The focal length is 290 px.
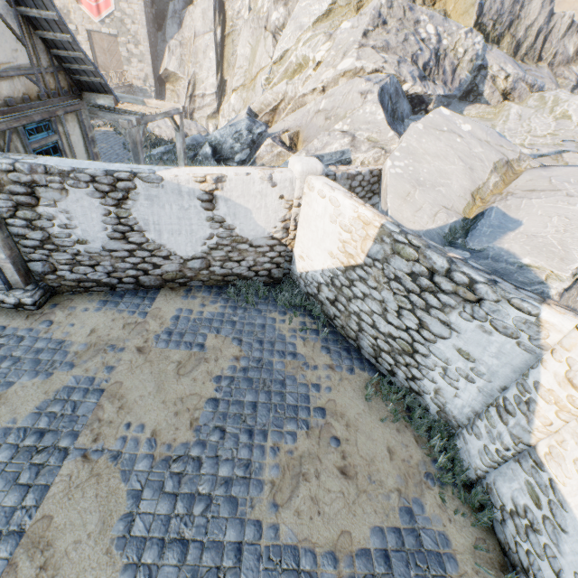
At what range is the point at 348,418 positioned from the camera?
538 centimetres

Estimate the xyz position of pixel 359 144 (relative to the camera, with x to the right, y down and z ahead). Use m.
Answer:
(2.34, -4.75, 9.54)

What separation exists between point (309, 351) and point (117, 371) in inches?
151

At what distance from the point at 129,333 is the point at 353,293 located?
4910mm

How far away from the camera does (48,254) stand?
614 centimetres

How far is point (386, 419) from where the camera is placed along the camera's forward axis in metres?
5.46

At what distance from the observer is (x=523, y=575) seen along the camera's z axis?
3.79 m

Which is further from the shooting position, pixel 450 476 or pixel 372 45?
pixel 372 45

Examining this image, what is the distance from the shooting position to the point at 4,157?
504 centimetres

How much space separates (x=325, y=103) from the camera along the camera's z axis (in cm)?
1213

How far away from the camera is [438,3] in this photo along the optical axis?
63.0ft

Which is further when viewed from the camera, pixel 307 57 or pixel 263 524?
pixel 307 57

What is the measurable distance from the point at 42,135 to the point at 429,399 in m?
9.75

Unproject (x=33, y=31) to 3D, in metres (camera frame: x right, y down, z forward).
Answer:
(-5.33, -5.39, 6.04)

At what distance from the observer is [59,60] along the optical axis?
673 centimetres

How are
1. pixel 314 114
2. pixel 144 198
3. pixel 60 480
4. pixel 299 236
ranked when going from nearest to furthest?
pixel 60 480, pixel 144 198, pixel 299 236, pixel 314 114

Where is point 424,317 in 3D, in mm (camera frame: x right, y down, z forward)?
(2365, 498, 5062)

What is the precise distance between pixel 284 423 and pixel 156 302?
417 cm

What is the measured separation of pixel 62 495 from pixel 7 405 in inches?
76.9

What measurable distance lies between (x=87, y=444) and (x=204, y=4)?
125 feet

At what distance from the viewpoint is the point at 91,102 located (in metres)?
7.69

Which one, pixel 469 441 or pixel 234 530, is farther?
pixel 469 441

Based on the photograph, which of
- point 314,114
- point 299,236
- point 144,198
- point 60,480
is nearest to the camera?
point 60,480
